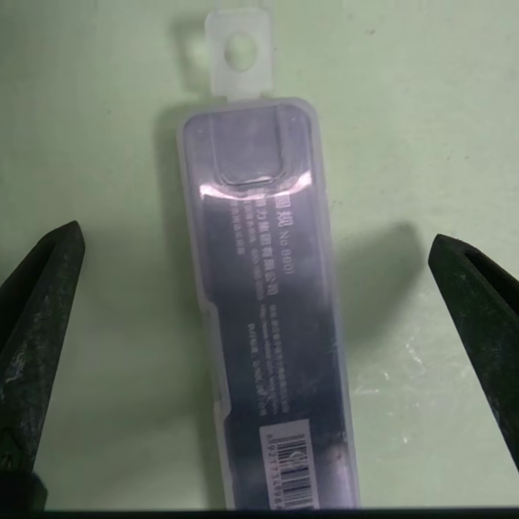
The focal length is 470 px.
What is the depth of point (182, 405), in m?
0.123
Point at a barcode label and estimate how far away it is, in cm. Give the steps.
Pixel: (290, 476)
Edge pixels: (265, 469), (314, 463)
Apparent span = √((314 − 265)² + (469 − 463)²) = 49 px
Actual span ≈ 1.3 cm
Distance = focal length × actual span ÷ apparent span = 470 × 1.3 ÷ 49 = 12.5 cm
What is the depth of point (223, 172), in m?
0.111
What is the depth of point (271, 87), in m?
0.113
